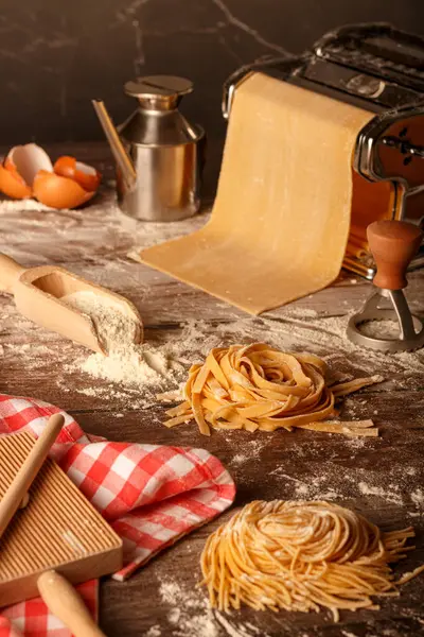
Operator: For the pasta nest at (301,557) and the broken eggshell at (59,191), whose distance to the camera is larger?
Robot: the broken eggshell
